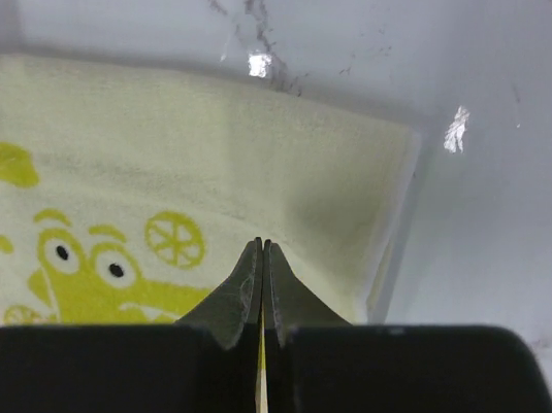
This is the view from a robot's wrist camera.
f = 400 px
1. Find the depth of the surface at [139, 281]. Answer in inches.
8.5 inches
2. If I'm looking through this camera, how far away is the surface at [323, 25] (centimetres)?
14.3 centimetres
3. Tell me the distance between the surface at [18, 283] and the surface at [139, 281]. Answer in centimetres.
9.7 centimetres
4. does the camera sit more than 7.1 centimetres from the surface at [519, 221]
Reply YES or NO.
YES
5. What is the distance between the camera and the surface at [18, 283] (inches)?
9.9 inches
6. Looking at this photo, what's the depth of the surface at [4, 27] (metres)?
0.185 metres
